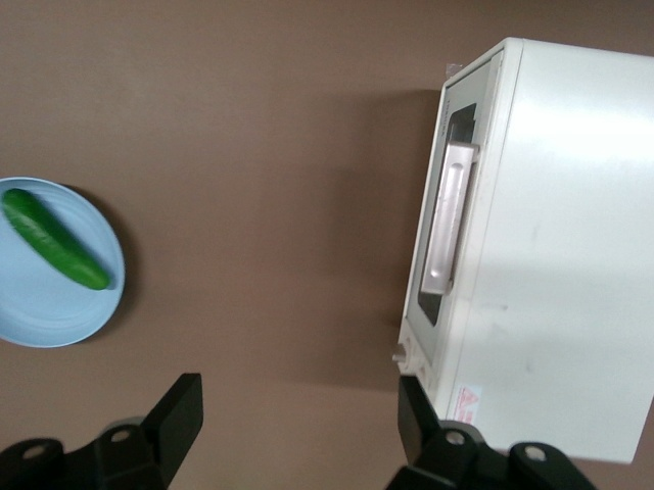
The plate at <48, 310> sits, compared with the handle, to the left in the photo.
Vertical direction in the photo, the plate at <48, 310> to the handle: up.
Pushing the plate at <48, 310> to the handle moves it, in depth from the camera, closer
